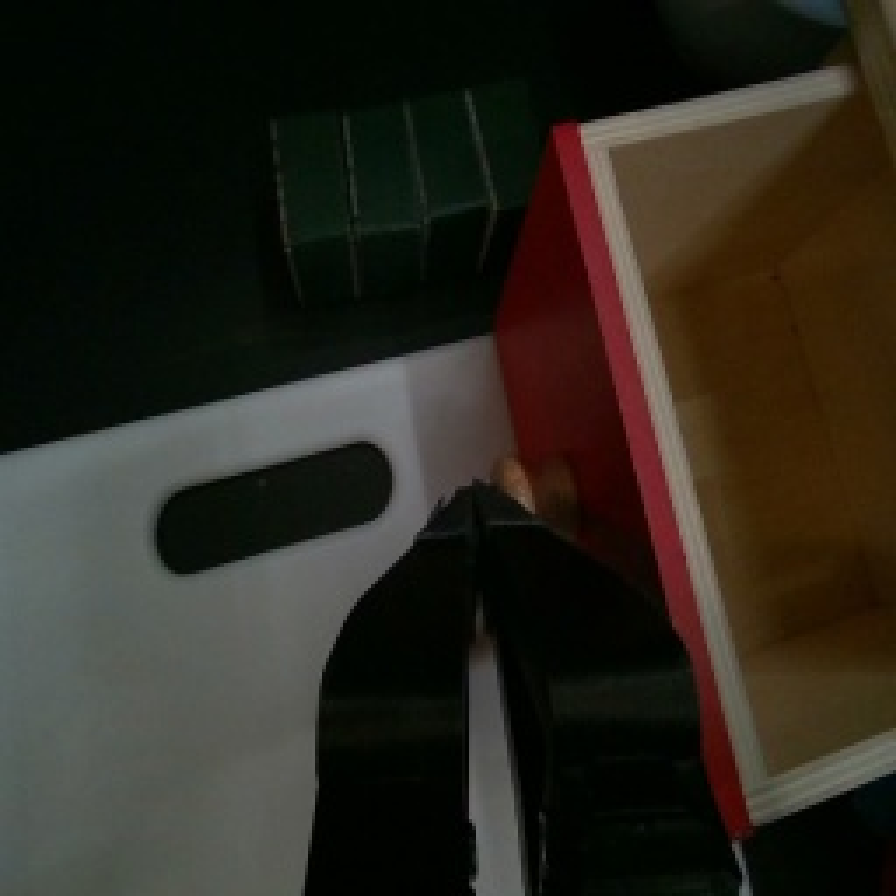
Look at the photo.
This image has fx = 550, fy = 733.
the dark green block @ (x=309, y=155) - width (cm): 2.3
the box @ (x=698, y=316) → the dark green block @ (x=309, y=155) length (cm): 15.2
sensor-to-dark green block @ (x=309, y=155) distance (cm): 18.2
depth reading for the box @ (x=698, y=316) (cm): 21.6
